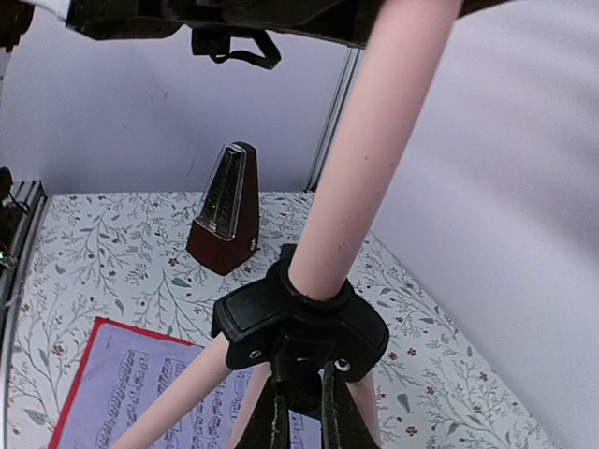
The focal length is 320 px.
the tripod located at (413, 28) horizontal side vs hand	right
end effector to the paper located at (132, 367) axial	154 millimeters
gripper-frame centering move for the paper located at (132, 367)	left: 202 millimeters / down: 204 millimeters
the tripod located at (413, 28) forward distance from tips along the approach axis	11 millimeters
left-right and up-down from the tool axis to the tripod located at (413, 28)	right: 24 millimeters / up: 101 millimeters
